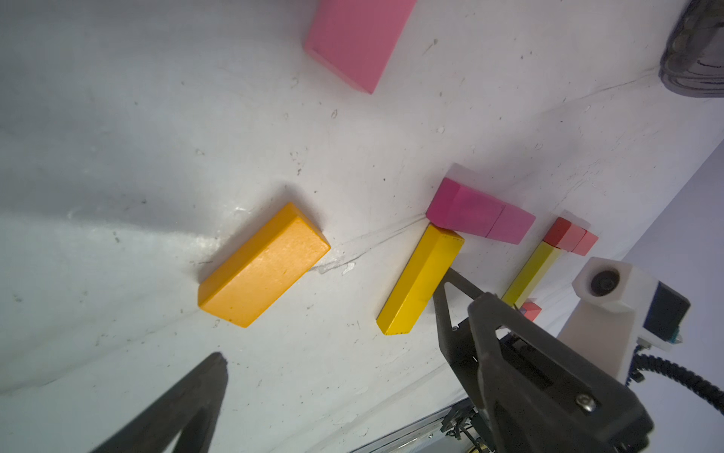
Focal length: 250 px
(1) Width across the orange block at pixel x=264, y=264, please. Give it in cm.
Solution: 3.1 cm.
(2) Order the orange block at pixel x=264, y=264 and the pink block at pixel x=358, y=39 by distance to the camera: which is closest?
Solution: The pink block.
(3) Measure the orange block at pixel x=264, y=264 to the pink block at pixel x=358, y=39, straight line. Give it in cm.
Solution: 9.7 cm.
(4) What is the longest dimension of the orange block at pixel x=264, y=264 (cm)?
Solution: 6.2 cm.
